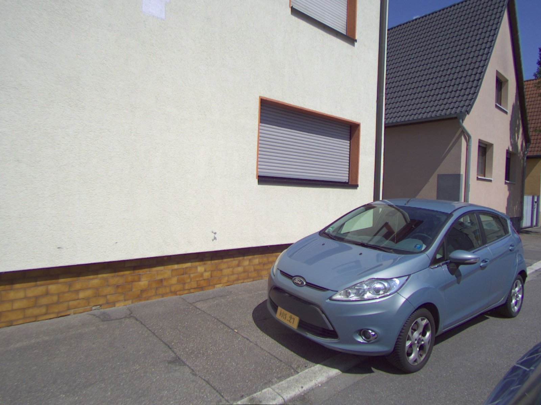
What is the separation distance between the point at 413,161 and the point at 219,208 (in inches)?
375

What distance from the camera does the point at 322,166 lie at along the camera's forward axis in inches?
256

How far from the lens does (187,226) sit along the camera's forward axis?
447cm

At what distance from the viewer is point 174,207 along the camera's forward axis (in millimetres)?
4328

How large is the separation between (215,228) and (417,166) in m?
10.3

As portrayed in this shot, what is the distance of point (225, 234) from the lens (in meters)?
4.89

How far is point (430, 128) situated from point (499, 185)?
4.43 metres

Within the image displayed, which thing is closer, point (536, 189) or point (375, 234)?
point (375, 234)

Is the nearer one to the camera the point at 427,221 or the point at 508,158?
the point at 427,221

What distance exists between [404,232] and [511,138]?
1298 cm

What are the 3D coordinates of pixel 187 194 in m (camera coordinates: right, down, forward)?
(-1.12, -0.10, 4.46)

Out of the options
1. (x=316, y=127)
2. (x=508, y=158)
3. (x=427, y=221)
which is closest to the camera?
(x=427, y=221)

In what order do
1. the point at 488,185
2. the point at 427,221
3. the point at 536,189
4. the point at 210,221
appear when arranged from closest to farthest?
the point at 210,221, the point at 427,221, the point at 488,185, the point at 536,189

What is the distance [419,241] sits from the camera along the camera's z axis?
15.3 ft

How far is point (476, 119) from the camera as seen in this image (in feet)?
38.5

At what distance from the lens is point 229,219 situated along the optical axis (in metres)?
4.91

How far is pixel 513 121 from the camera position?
14742 millimetres

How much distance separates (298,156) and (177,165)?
2.44 m

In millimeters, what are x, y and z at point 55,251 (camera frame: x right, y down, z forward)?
(-2279, 501, 3454)

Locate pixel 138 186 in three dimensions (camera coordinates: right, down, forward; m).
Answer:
(-1.60, -0.18, 3.98)

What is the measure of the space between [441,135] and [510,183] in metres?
5.77

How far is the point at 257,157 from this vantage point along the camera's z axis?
17.0 feet

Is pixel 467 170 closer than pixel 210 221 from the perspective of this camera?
No
